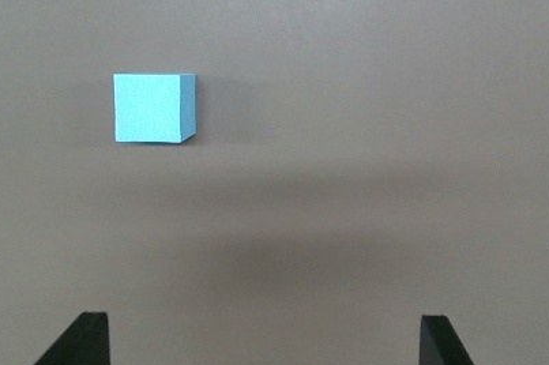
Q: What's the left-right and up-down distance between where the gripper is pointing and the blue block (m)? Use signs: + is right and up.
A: -0.117, 0.054
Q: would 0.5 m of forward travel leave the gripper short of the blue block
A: no
